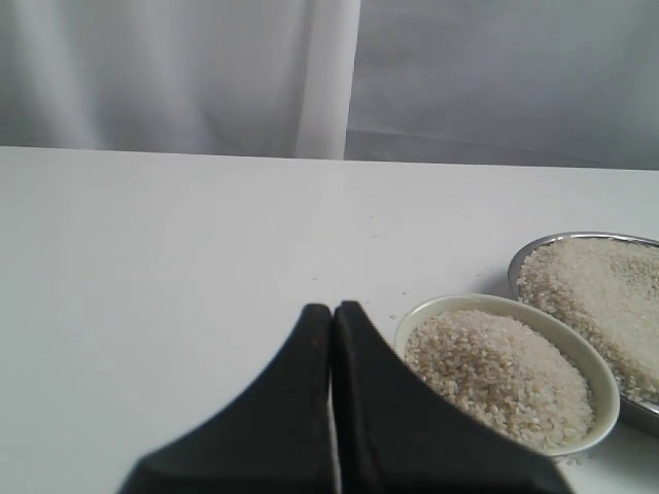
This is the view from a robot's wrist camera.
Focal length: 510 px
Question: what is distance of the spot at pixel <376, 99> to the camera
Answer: The distance between the lens and the spot at pixel <376, 99> is 70.4 centimeters.

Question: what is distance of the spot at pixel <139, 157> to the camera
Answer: The distance between the lens and the spot at pixel <139, 157> is 62.8 centimeters.

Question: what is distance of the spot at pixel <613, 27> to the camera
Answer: The distance between the lens and the spot at pixel <613, 27> is 66.9 centimeters.

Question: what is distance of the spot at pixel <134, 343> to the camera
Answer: The distance between the lens and the spot at pixel <134, 343> is 37.1 centimeters.

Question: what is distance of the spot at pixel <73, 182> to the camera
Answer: The distance between the lens and the spot at pixel <73, 182> is 56.6 centimeters.

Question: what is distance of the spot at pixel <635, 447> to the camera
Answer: The distance between the lens and the spot at pixel <635, 447> is 31.6 centimeters.

